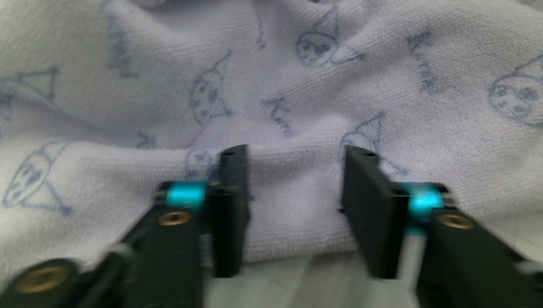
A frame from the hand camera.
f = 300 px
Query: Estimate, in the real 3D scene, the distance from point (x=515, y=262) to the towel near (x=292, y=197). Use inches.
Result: That's roughly 2.2 in.
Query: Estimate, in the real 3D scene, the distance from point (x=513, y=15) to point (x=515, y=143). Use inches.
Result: That's roughly 2.0 in.
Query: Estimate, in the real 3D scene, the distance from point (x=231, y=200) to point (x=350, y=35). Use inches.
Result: That's roughly 3.0 in.
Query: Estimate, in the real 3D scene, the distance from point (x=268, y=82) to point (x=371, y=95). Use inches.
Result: That's roughly 1.5 in.
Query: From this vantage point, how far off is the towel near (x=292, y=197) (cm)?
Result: About 9.6 cm.
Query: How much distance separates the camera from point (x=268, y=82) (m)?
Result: Approximately 0.104 m.
